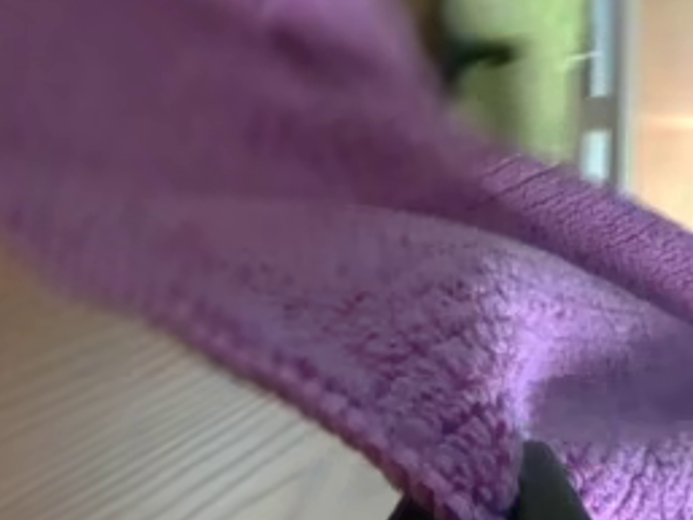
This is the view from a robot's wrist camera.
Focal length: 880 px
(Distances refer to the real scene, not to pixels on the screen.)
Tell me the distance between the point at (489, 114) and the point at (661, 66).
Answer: It comes to 112.6 cm.
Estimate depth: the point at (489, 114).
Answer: It's about 54.2 cm away.
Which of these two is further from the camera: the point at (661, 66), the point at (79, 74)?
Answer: The point at (661, 66) is further.
